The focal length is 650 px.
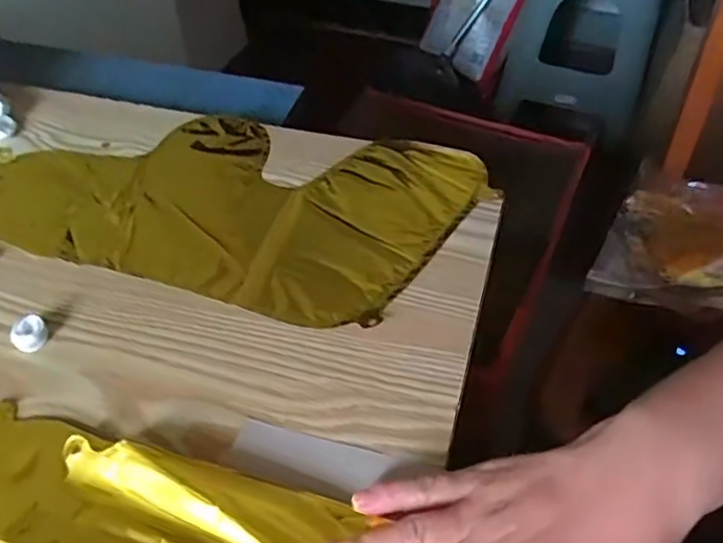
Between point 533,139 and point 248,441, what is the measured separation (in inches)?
30.03

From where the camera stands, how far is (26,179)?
51.3 centimetres

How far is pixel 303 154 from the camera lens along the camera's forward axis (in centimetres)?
53.0

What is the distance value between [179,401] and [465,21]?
5.753ft

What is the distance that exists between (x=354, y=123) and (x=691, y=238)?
1.711ft

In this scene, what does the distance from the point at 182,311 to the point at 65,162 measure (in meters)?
0.202

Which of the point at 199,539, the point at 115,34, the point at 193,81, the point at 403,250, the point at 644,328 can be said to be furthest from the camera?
the point at 115,34

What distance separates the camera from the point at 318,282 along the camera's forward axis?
432mm

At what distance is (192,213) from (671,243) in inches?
24.51

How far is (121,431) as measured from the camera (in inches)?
14.26

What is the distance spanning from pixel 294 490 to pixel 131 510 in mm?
83

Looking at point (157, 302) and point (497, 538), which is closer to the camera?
point (497, 538)

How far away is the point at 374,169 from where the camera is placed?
0.511 meters

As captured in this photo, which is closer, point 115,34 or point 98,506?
point 98,506

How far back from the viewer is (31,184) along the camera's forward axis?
510 millimetres

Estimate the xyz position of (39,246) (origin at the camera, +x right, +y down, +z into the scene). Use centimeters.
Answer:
(-23.6, -1.8, 46.8)

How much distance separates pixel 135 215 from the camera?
484 mm

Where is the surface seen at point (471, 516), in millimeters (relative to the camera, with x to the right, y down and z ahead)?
(50, 111, 294)

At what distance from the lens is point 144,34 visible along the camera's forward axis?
1.753 metres

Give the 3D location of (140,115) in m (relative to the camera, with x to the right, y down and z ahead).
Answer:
(-0.196, -0.138, 0.568)

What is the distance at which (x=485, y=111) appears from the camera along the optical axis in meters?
2.199

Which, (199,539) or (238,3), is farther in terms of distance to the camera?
(238,3)

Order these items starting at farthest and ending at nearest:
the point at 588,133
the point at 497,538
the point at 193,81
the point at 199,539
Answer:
the point at 588,133
the point at 193,81
the point at 199,539
the point at 497,538
